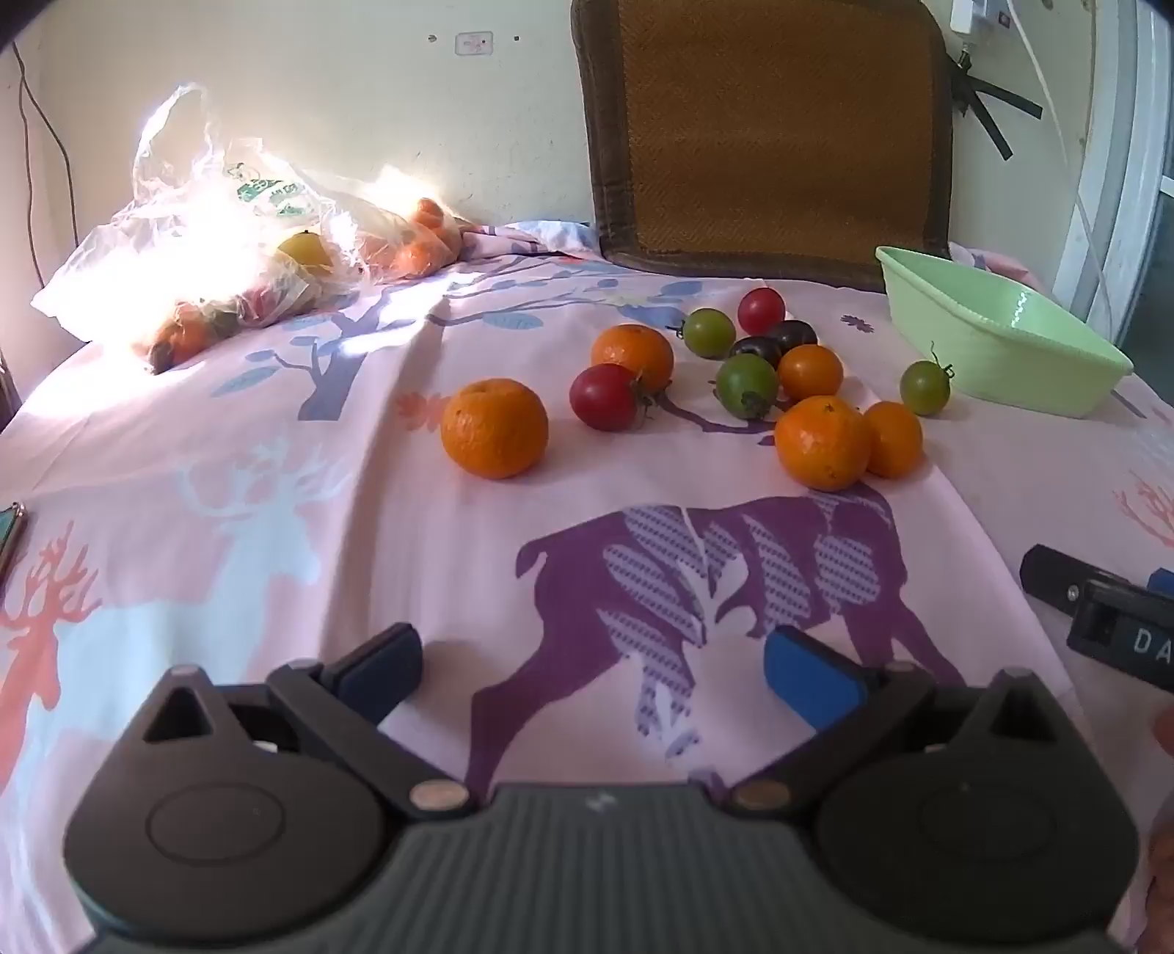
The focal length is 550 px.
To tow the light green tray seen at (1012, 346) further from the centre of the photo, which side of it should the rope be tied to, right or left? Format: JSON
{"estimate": "right"}

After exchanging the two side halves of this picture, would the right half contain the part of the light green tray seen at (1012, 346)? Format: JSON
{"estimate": "no"}

